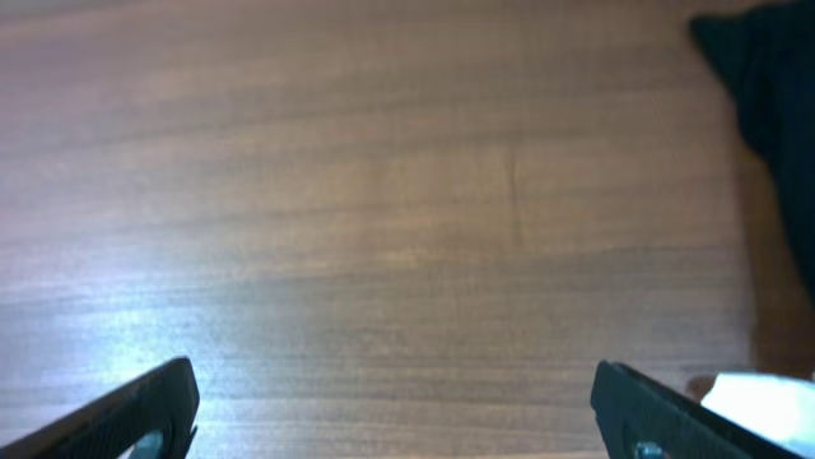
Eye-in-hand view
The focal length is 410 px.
Prompt: how much do we translate the arm in the plane perpendicular to the gripper's axis to target the black garment at (757, 43)
Spell it out.
Response: Right: two hundred eighty-seven millimetres, up: sixty-nine millimetres

Prompt: How much further along its pointing direction must the tool tip go to reach the level of the black garment at (757, 43)? Spell it out.
Response: Two hundred ninety-seven millimetres

